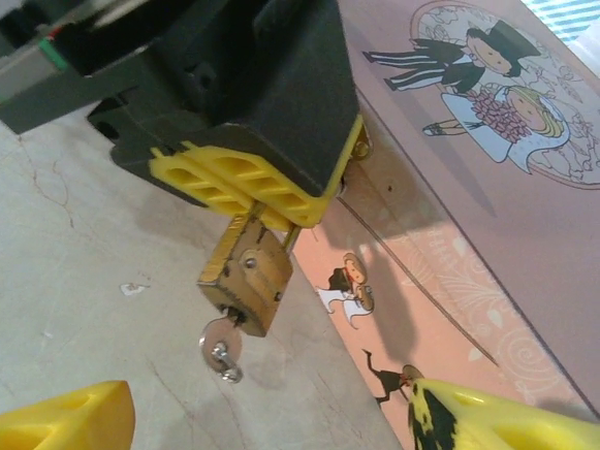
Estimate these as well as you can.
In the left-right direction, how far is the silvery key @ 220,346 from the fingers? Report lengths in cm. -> 1.4 left
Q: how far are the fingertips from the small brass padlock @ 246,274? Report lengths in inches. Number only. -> 1.5
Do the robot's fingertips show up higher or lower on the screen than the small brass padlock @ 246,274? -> lower
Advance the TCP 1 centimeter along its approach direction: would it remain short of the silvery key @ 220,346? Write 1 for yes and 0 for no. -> 1
